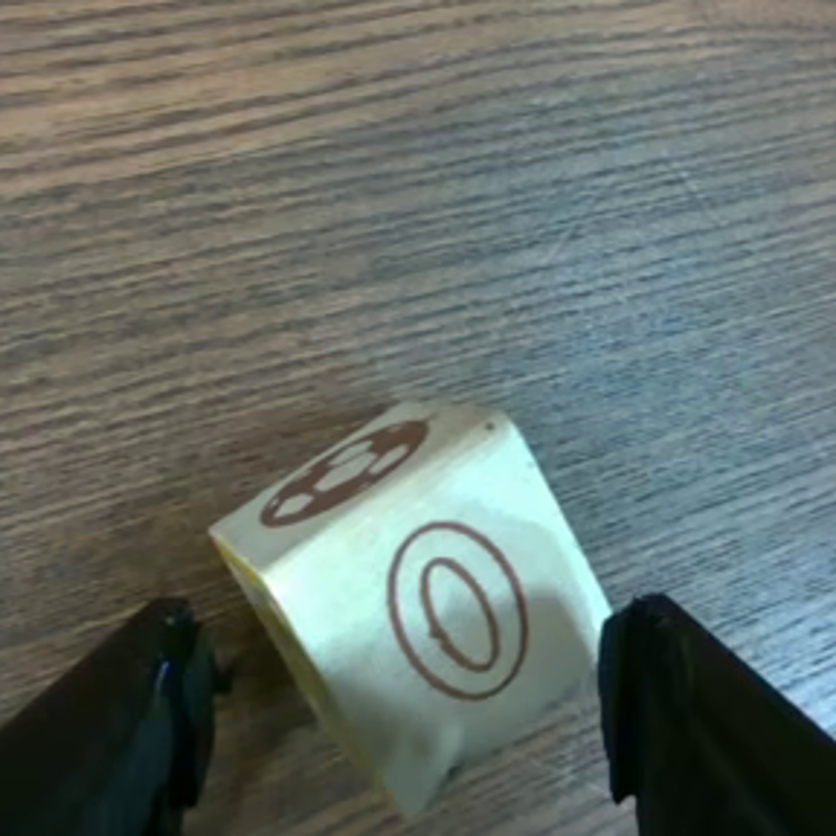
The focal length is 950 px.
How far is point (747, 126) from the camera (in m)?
0.152
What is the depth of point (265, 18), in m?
0.121
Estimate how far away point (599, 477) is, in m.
0.137
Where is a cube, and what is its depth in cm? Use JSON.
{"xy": [402, 555], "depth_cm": 9.0}
